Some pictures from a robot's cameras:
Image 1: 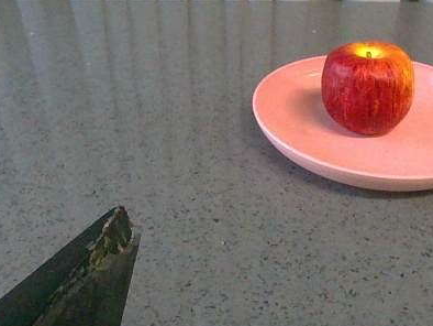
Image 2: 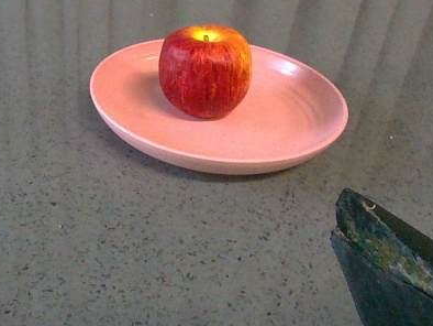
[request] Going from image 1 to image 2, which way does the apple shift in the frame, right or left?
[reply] left
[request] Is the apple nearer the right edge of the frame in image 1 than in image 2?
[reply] yes
